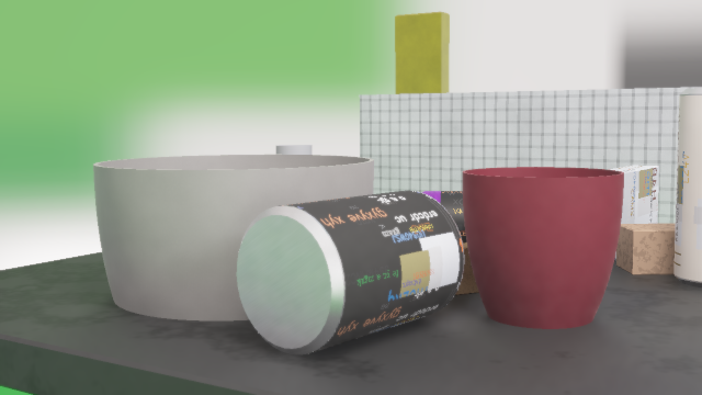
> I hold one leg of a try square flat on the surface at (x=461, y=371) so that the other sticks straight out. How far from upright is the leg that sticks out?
About 0°
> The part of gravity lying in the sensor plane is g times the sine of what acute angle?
About 84°
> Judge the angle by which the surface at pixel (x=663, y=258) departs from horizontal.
About 90°
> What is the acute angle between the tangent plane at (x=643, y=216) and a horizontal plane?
About 90°
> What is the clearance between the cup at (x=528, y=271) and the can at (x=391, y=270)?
About 0.8 centimetres
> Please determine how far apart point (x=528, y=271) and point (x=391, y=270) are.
About 8.2 centimetres
